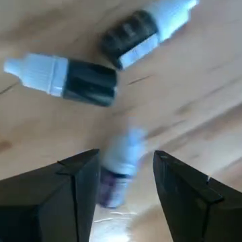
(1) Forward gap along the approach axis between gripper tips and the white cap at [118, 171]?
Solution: 8 mm
